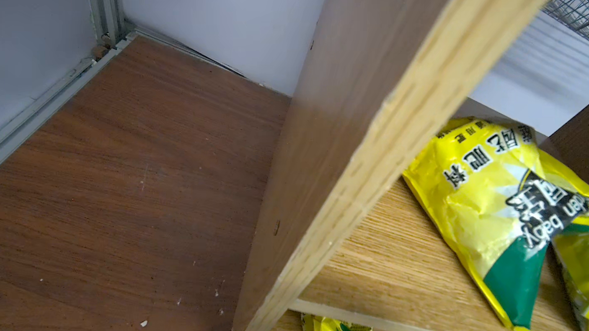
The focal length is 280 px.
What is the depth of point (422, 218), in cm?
17.1
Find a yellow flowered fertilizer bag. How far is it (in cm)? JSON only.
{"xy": [499, 197], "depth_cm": 15.3}
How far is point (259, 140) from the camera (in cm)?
40.1
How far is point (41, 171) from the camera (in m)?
0.271
